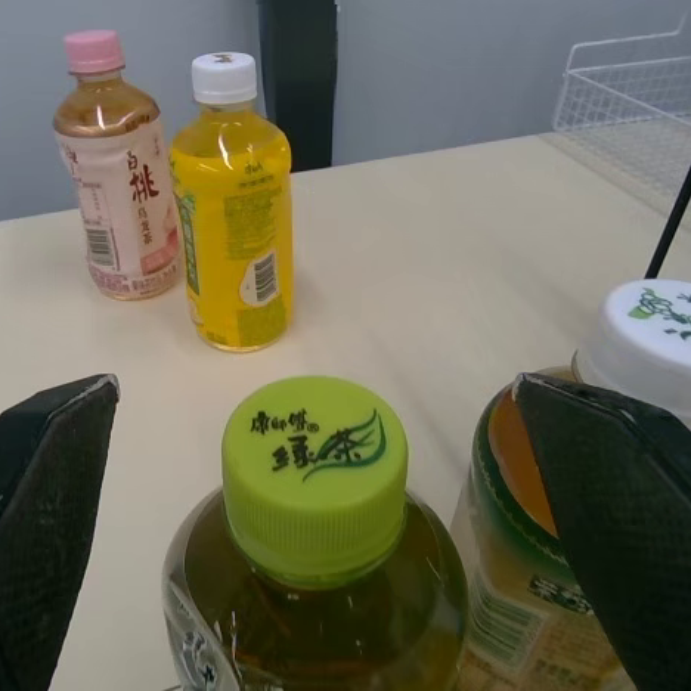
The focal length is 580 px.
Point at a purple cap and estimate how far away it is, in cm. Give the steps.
Position in the image: (95, 52)
Edge pixels: (67, 54), (120, 48)
Span in pixels = √((120 - 67)² + (54 - 48)²) = 53 px
Real span ≈ 2.8 cm
Depth = focal length × real span / span in pixels = 580 × 2.8 / 53 = 30.6 cm
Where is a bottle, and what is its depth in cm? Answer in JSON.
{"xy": [315, 579], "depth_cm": 8.8}
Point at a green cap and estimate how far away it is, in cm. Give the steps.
Position in the image: (315, 448)
Edge pixels: (315, 377), (315, 579)
Span in pixels = 579 - 377 = 202 px
Real span ≈ 3.1 cm
Depth = focal length × real span / span in pixels = 580 × 3.1 / 202 = 8.9 cm
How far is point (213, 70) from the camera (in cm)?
25.8
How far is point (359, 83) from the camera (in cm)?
67.0
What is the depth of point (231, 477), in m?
0.085
